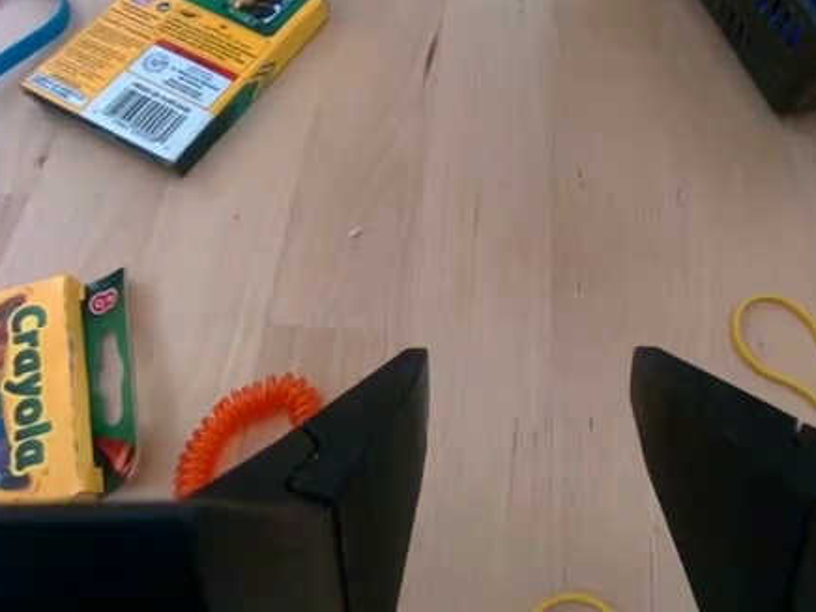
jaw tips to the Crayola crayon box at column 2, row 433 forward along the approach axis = 0.05 metres
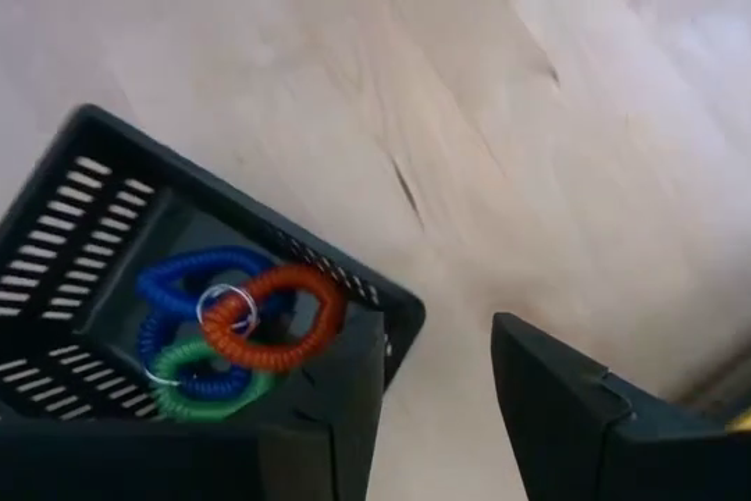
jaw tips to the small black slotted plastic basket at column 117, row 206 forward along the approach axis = 0.10 metres
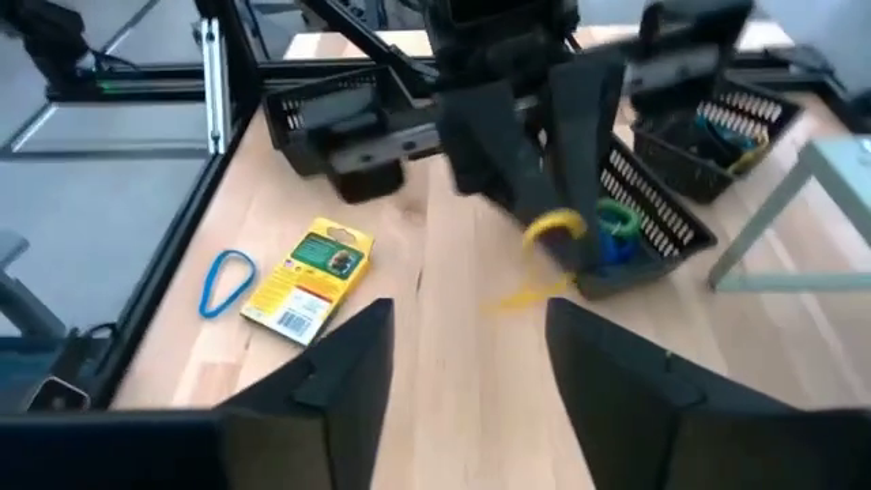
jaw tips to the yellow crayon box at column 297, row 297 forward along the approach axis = 0.24 metres
